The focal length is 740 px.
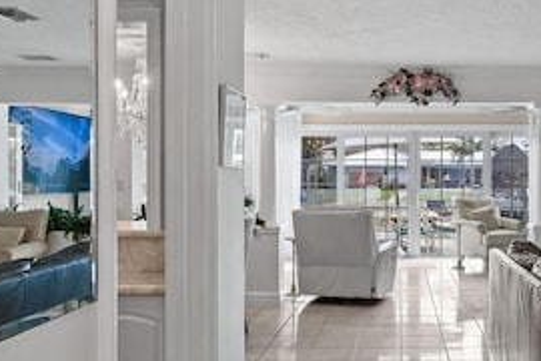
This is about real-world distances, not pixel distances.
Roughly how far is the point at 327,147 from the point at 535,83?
4.09 m

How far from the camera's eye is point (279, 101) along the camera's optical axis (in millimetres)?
7963

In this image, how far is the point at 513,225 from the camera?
988 cm

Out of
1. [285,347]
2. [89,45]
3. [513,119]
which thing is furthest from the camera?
[513,119]

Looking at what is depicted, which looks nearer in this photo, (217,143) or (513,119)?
(217,143)

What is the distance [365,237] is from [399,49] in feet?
6.10

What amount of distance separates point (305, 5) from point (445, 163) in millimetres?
6414

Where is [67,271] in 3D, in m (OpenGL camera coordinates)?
(-0.41, -0.19, -1.66)

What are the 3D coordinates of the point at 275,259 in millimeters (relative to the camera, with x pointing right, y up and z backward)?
(75, -784, -7494)

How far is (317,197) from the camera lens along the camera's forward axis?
36.4ft

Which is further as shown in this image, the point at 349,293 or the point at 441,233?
the point at 441,233

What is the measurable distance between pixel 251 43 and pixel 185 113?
3934mm

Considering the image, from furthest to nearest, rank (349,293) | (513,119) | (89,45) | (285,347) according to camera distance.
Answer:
(513,119) → (349,293) → (285,347) → (89,45)

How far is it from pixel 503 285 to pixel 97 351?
124 inches

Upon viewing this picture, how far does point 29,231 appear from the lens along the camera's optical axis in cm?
155

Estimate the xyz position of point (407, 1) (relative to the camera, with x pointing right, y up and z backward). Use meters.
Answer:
(0.89, 1.17, -4.72)

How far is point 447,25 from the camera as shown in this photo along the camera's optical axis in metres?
5.41

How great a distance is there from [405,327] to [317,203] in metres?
4.90

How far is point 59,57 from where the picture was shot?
1592mm

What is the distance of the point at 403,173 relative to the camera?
10.9 meters

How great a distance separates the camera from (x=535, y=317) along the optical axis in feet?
10.8

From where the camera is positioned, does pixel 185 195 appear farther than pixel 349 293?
No

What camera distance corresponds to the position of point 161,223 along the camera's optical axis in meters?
3.34
